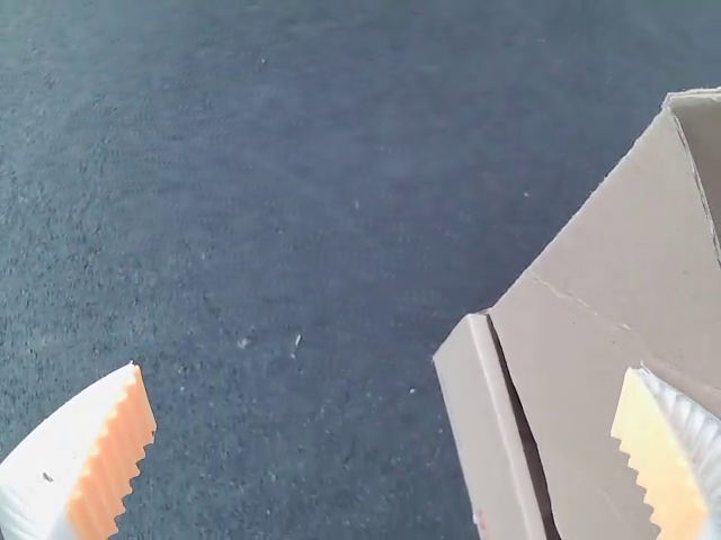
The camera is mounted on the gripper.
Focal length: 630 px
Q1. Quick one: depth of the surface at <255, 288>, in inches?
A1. The camera is 11 in from the surface at <255, 288>.

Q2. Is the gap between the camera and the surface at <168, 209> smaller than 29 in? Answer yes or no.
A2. Yes.

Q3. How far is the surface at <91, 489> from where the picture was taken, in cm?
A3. Roughly 9 cm from the viewpoint.

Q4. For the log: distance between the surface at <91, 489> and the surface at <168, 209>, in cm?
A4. It's about 22 cm.

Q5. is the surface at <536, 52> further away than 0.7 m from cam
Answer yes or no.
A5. No.

